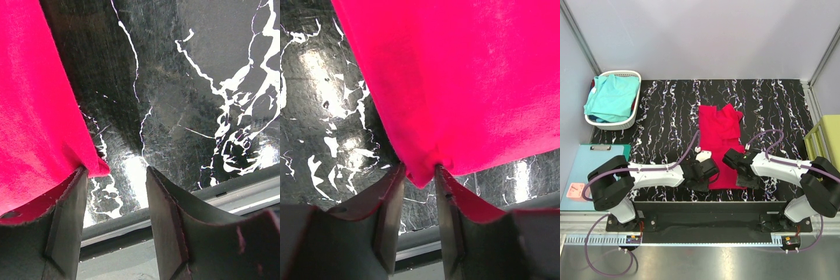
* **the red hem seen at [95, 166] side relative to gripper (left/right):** Left.
